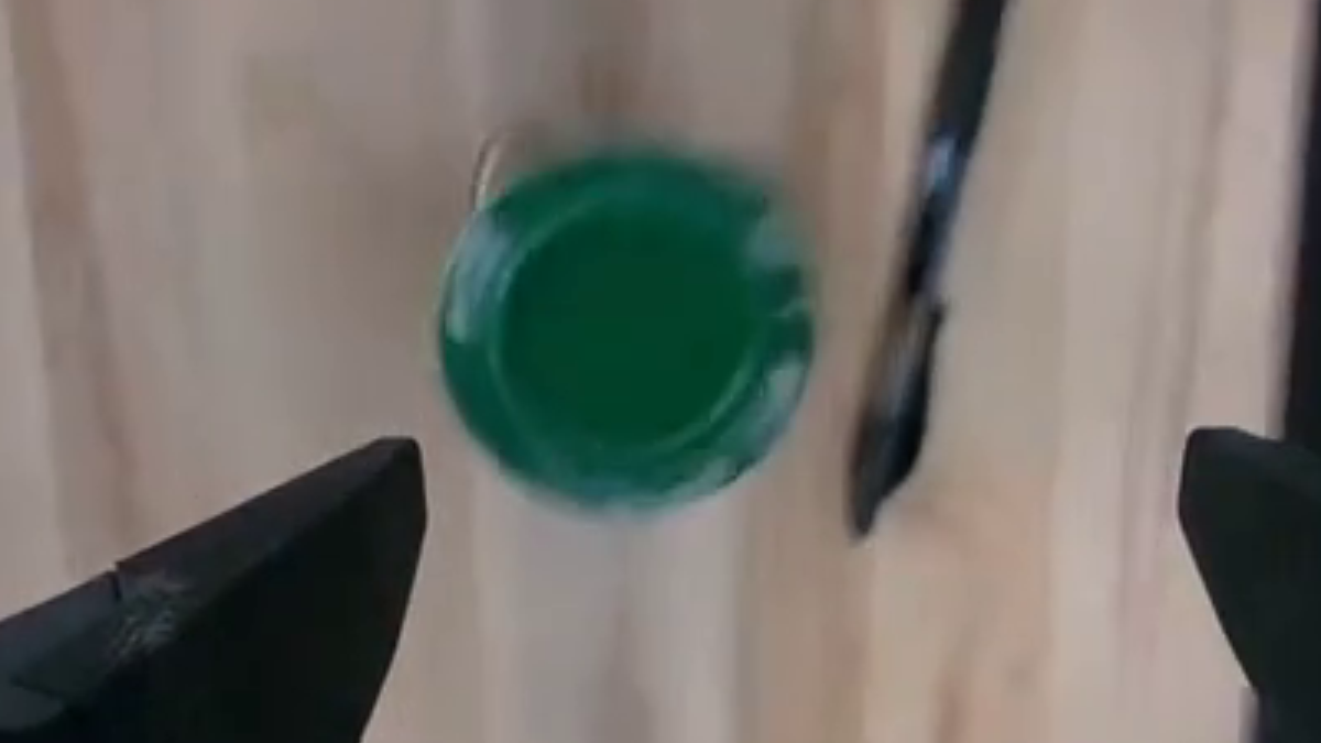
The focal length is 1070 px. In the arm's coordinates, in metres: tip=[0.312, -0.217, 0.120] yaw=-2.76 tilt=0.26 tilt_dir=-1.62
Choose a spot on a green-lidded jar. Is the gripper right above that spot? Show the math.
Green-lidded jar: pixel (625, 328)
Going straight down, the gripper lands at: (758, 427)
Error right in the image ≈ -0.015 m
Error up in the image ≈ 0.011 m
Image right, in the arm's axes = (cos(yaw), sin(yaw)) = (cos(-2.76), sin(-2.76)) = (-0.928, -0.372)
Image up, in the arm's axes = (-sin(yaw), cos(yaw)) = (0.372, -0.928)
Move = error right × image right + error up × image up = -0.015 × (-0.928, -0.372) + 0.011 × (0.372, -0.928) = (0.018, -0.005) m
Target = tip + move = (0.312, -0.217) + (0.018, -0.005) = (0.330, -0.222) m
Length of the move = √(0.018² + (-0.005)²) = 0.019 m
Lined up (within 0.02 m)? 0.019 < 0.02, so yes
